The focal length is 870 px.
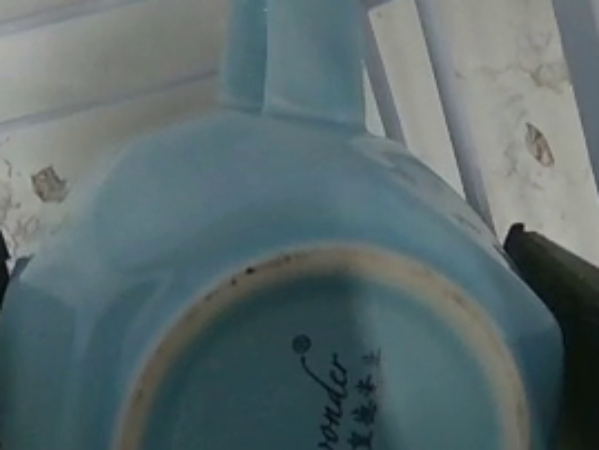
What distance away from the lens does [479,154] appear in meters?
0.234

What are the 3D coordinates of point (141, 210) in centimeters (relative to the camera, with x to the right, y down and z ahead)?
(-1.8, -0.2, 10.1)

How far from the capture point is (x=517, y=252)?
14.2 centimetres

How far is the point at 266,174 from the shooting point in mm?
101

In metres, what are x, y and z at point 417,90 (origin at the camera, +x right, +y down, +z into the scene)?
(0.031, -0.036, 0.230)

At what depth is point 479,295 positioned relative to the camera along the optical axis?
0.100 m

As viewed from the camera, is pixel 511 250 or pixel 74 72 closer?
pixel 511 250

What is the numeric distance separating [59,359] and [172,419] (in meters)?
0.015

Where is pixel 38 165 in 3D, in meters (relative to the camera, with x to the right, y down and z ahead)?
(-0.065, -0.015, 0.214)

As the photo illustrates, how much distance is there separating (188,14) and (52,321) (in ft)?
0.438

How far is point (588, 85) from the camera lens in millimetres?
119

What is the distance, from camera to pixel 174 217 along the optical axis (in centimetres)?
9.8

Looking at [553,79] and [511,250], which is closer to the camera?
[511,250]

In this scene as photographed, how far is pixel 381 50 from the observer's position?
0.227m

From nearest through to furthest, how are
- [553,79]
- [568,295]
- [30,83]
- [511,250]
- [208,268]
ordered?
[208,268], [568,295], [511,250], [30,83], [553,79]

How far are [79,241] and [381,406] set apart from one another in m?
0.040

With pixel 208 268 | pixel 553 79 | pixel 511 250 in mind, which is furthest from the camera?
pixel 553 79

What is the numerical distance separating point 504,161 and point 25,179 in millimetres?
125

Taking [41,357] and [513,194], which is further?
[513,194]

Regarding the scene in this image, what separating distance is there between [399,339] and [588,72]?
48mm

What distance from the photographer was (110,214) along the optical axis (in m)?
0.103

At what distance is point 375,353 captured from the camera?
97 millimetres
